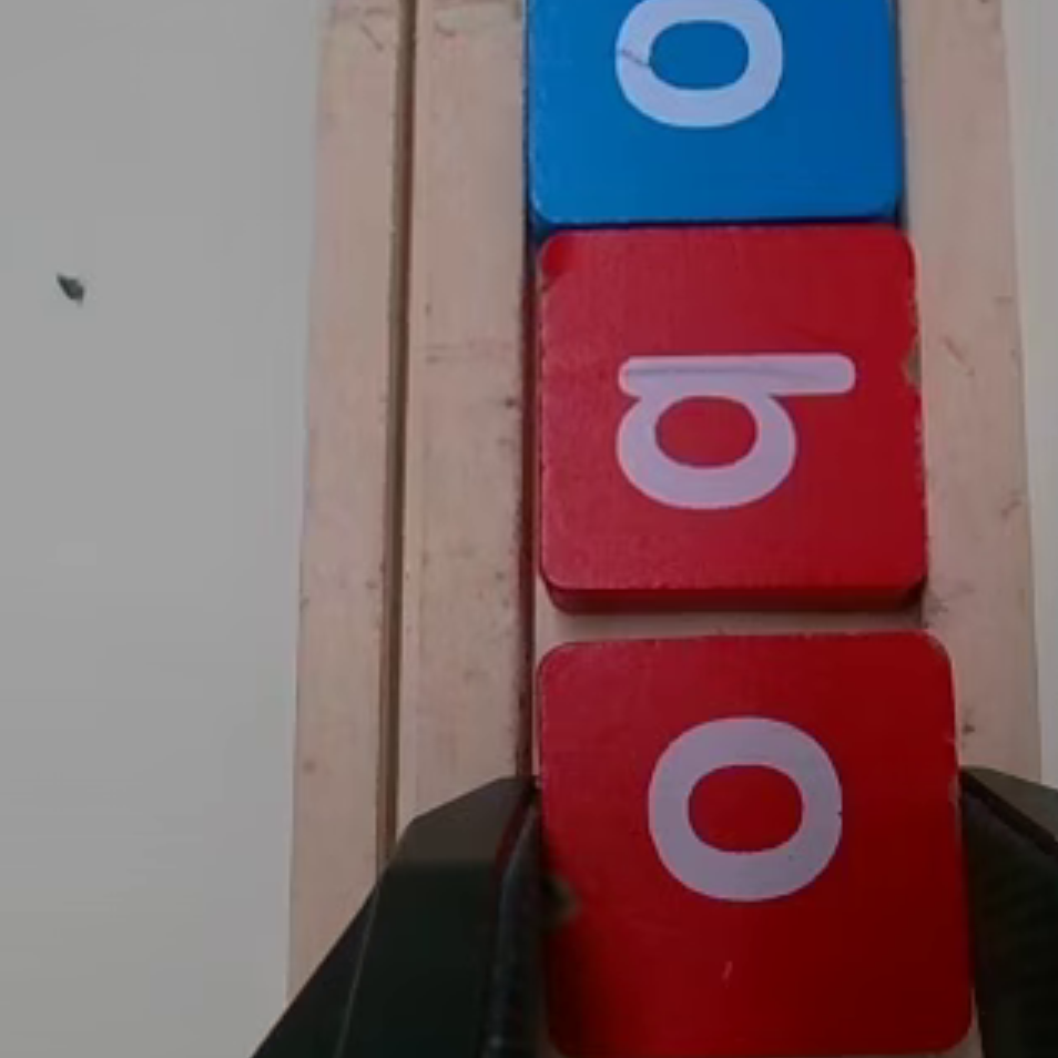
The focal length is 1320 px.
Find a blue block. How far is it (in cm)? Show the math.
Location: (706, 31)
Opposite edges: (530, 61), (896, 61)
Size in pixels = 896 − 530 = 366 px
Physical size ≈ 3.0 cm
Depth = focal length × physical size / size in pixels = 1320 × 3.0 / 366 = 10.8 cm
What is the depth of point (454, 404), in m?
0.108
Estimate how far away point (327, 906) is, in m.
0.104
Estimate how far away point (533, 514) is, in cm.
10.7
